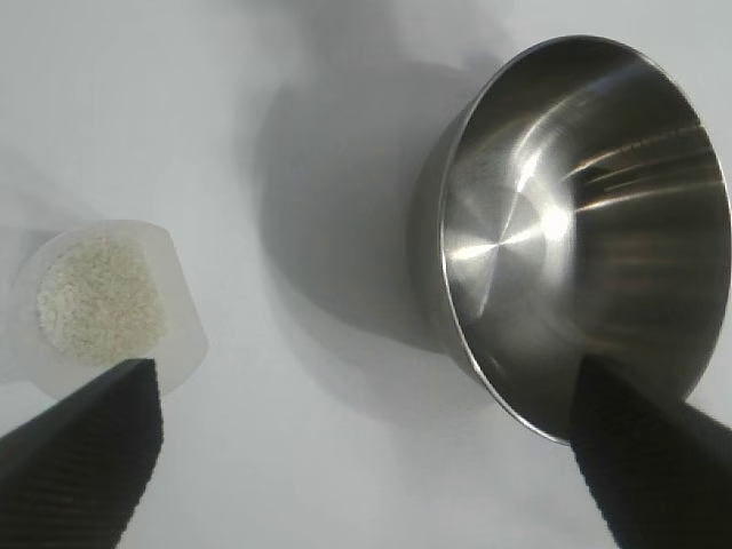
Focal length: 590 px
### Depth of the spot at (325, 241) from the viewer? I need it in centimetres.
~34.0 cm

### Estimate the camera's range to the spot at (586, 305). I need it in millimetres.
~364 mm

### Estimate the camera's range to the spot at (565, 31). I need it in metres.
~0.424 m

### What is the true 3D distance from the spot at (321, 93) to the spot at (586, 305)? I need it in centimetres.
~20.5 cm

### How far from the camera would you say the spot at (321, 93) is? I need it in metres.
~0.343 m

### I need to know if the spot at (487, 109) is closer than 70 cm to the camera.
yes

